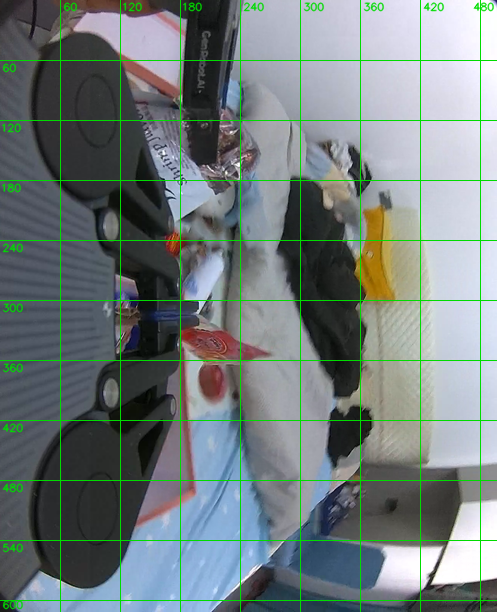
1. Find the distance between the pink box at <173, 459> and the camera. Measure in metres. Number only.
0.40
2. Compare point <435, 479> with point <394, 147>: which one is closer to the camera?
point <435, 479>
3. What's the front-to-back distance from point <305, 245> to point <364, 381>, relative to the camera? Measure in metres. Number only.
0.87
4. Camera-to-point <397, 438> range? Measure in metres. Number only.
1.60
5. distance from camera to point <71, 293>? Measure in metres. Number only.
0.04
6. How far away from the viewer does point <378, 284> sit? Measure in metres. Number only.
1.66
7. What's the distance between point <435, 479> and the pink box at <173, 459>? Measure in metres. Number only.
1.92
